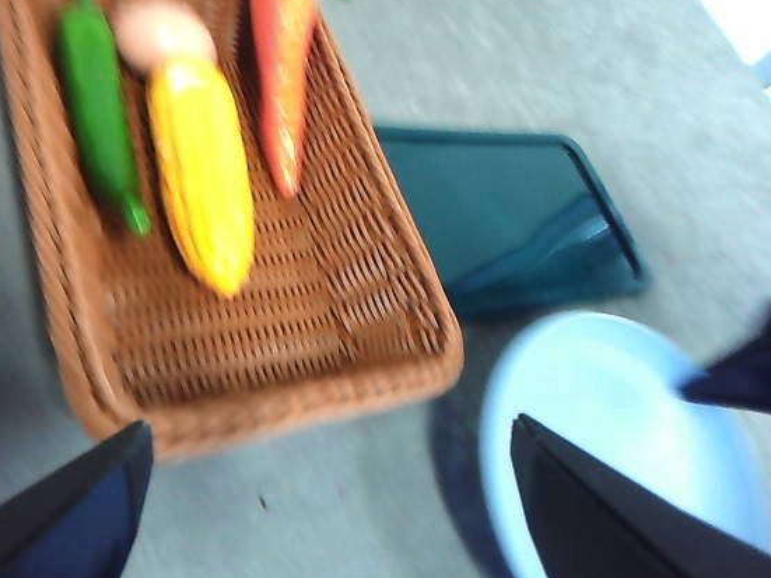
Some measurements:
Prompt: Trimming one side off the image so that the yellow corn stays in, which side goes, the right or left?
Response: right

Prompt: Which way should the yellow corn slide to reach the farther side edge of the photo, left or right?
Response: right

